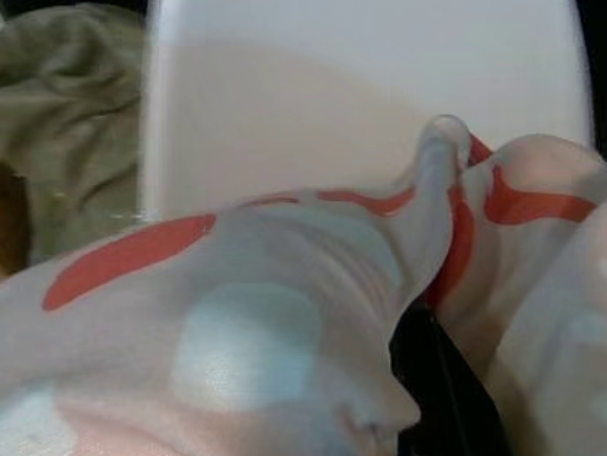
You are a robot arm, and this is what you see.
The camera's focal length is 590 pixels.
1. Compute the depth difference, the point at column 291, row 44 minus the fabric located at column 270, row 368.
~33.5cm
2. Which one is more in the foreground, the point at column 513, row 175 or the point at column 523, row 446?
The point at column 523, row 446
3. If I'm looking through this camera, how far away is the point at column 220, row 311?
~6.5cm
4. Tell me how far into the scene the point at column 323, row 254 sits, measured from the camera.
~8.0cm
